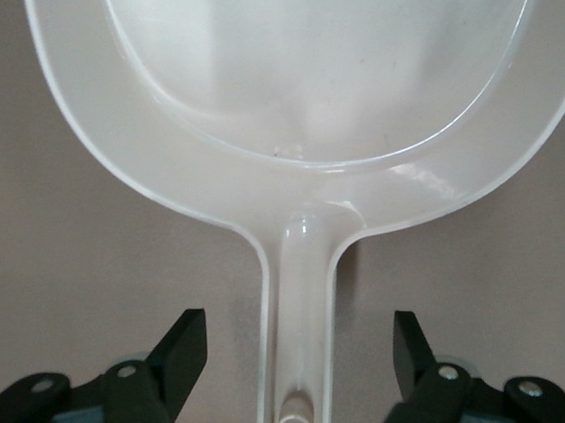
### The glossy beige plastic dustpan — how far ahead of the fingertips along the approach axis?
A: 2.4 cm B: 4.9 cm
B: 4.9 cm

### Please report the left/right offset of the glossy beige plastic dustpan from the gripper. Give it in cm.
right by 0.5 cm

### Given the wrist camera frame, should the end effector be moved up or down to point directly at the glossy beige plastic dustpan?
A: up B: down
A: up

